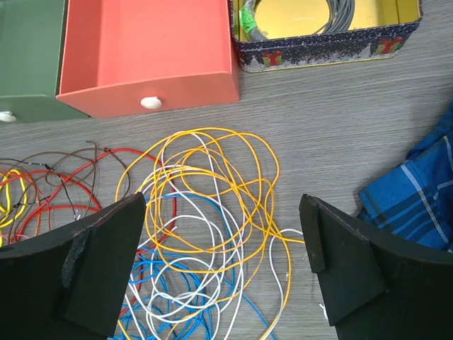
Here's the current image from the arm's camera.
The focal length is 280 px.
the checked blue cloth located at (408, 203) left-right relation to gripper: right
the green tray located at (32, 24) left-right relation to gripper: left
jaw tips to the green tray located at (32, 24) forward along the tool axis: 13 in
